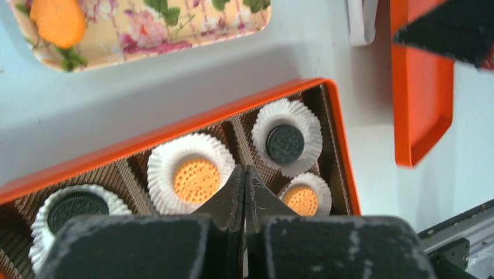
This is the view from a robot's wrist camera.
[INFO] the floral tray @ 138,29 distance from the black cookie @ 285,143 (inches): 7.4
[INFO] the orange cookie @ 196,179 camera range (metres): 0.257
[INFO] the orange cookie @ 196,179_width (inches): 1.8
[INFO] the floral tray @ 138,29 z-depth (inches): 8.9
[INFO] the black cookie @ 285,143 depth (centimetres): 28.6
